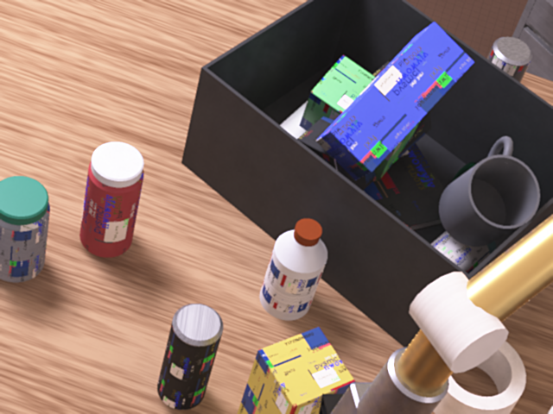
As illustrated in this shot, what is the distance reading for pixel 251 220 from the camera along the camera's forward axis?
5.459 feet

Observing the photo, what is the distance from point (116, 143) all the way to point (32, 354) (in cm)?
25.1

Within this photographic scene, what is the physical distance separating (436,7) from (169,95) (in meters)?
1.331

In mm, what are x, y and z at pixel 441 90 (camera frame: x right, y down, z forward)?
(191, -135, 1566)

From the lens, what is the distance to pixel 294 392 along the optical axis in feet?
4.223

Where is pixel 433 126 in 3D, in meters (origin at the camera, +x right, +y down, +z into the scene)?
(0.209, -0.107, 1.800)

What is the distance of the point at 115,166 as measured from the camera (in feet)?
4.881

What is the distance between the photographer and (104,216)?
152.2cm

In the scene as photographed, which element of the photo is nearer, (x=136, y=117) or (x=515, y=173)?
(x=515, y=173)

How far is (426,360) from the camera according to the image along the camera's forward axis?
1063 millimetres

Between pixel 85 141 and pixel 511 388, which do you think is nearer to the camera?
pixel 511 388

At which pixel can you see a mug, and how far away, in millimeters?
(492, 195), 1619 millimeters

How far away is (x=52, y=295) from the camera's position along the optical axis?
60.52 inches

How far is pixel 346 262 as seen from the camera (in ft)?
5.176

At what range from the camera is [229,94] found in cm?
156.6

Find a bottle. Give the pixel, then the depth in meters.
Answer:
(294,271), 1.508 meters

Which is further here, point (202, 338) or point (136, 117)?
point (136, 117)

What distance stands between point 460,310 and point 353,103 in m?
0.579

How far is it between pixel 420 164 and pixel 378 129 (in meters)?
0.229
